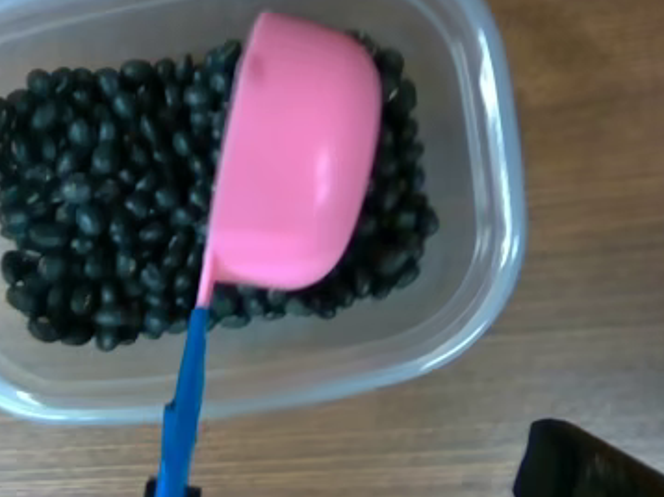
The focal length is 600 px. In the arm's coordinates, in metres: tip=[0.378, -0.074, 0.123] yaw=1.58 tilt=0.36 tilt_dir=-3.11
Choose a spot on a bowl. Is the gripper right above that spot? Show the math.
Bowl: pixel (153, 2)
Where the gripper would land: (252, 313)
Gap right in the image ≈ -0.026 m
Gap up in the image ≈ 0.088 m
Image right, in the arm's axes = (cos(yaw), sin(yaw)) = (cos(1.58), sin(1.58)) = (-0.009, 1.000)
Image up, in the arm's axes = (-sin(yaw), cos(yaw)) = (-1.000, -0.009)
Move = gap right · image right + gap up · image up = -0.026 · (-0.009, 1.000) + 0.088 · (-1.000, -0.009) = (-0.088, -0.027) m
Target = tip + move = (0.378, -0.074) + (-0.088, -0.027) = (0.290, -0.101) m
Length of the move = √((-0.088)² + (-0.027)²) = 0.092 m
Lined up (within 0.02 m)? 0.092 ≥ 0.02, so no
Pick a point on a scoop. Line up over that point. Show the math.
Scoop: pixel (305, 106)
Where the gripper would land: (252, 313)
Gap right in the image ≈ 0.012 m
Gap up in the image ≈ 0.059 m
Image right, in the arm's axes = (cos(yaw), sin(yaw)) = (cos(1.58), sin(1.58)) = (-0.009, 1.000)
Image up, in the arm's axes = (-sin(yaw), cos(yaw)) = (-1.000, -0.009)
Move = gap right · image right + gap up · image up = 0.012 · (-0.009, 1.000) + 0.059 · (-1.000, -0.009) = (-0.059, 0.011) m
Target = tip + move = (0.378, -0.074) + (-0.059, 0.011) = (0.319, -0.063) m
Length of the move = √((-0.059)² + 0.011²) = 0.060 m
Already lined up (within 0.02 m)? 0.060 ≥ 0.02, so no
